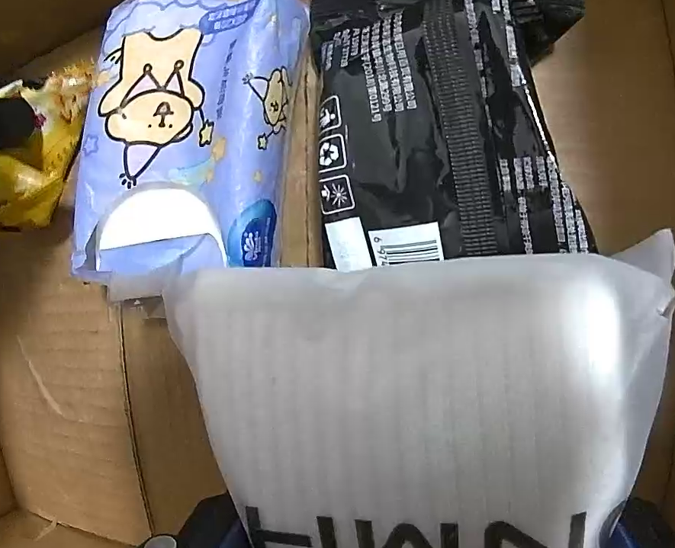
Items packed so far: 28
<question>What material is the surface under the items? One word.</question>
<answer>Cardboard</answer>
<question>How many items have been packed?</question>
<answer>28 items have been packed so far.</answer>
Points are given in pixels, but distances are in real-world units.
<question>Report the point-to-point distance between point [559, 432] and point [496, 459].</question>
<answer>roughly 1.1 centimeters</answer>
<question>Am I right that point [28, 208] is closer to the camera than the black packet at [445, 116], or not? True or false?</question>
<answer>false</answer>
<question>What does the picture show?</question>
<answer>A frosted white pouch with dark lettering is in front of a blue pack with a cartoon animal, a black packet and a yellow package in a brown box.</answer>
